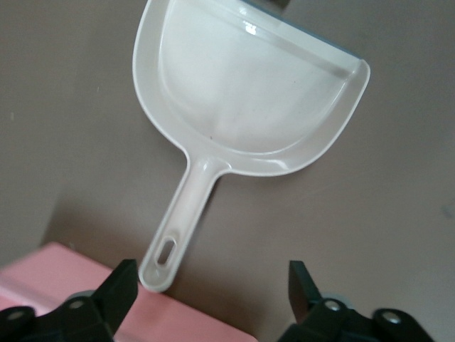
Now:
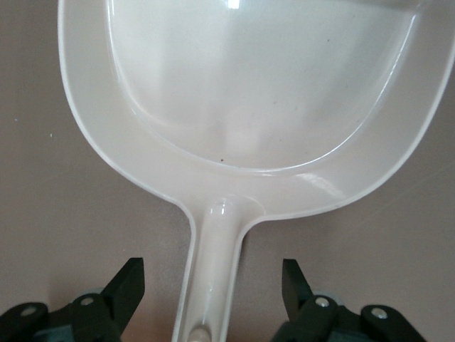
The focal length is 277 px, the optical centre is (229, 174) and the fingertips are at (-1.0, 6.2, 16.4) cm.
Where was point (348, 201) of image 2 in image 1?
[289, 171]
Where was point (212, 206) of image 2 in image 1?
[200, 159]
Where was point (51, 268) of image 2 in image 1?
[64, 186]
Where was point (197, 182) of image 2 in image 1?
[193, 146]
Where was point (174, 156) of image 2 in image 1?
[181, 126]
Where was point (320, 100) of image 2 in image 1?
[281, 116]
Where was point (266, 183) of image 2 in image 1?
[236, 159]
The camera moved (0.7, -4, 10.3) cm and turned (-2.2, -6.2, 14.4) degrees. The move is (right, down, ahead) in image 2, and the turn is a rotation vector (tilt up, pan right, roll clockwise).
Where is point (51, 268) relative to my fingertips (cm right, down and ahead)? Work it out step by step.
Same point in image 1: (64, 186)
Lens distortion: small
Corrected for the turn = (64, 186) rotated by (2.2, 6.2, -14.4) degrees = (109, 210)
Disparity in x = 109 - 51 = 58 px
Pixels from centre = 109 - 229 = -120 px
Depth = (focal length × move right - pixels from centre × move ahead) / disparity = (277 × 0.7 - (-120) × 10.3) / 58 = (193.9 - (-1236)) / 58 = 1429.9 / 58 = 24.7 cm
Right of the camera ≈ -16.1 cm
Down from the camera ≈ 8.5 cm
From the fingertips = (right, down, depth) - fingertips = (-16.1, 8.5, 24.7) - (-1.0, 6.2, 16.4) = (-15.1, 2.3, 8.3) cm
Between the fingers? no
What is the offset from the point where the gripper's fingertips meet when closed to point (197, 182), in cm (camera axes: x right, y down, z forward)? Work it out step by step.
Same point in image 1: (193, 146)
Lens distortion: small
Corrected for the turn = (193, 146) rotated by (2.2, 6.2, -14.4) degrees = (216, 142)
Disparity in y = 142 - 182 = -40 px
Pixels from centre = 142 - 174 = -32 px
Depth = (focal length × move down - pixels from centre × move ahead) / disparity = (277 × (-4) - (-32) × 10.3) / (-40) = (-1108 - (-329.6)) / (-40) = -778.4 / (-40) = 19.5 cm
Right of the camera = (x - centre x) × depth / focal length = (197 - 229) × 19.5 / 277 = -2.3 cm
Down from the camera = (y - centre y) × depth / focal length = (182 - 174) × 19.5 / 277 = 0.6 cm
From the fingertips = (right, down, depth) - fingertips = (-2.3, 0.6, 19.5) - (-1.0, 6.2, 16.4) = (-1.3, -5.6, 3.1) cm
Between the fingers? no
